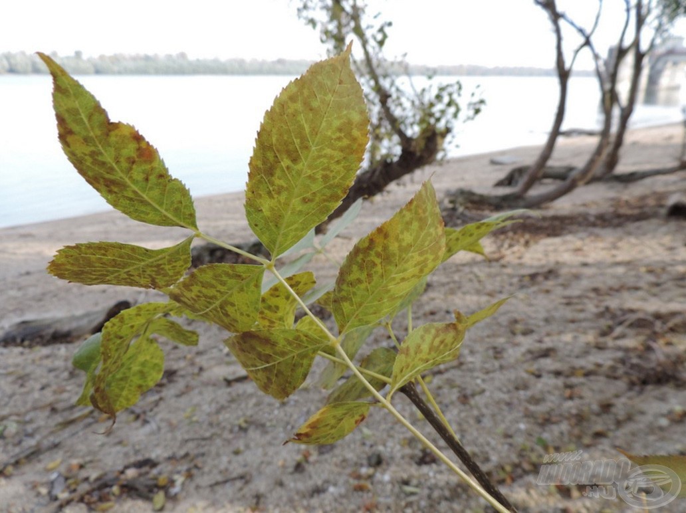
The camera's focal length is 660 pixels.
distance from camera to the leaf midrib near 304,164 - 28 cm
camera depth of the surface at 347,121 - 27 cm
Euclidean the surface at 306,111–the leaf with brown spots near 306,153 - 2 cm
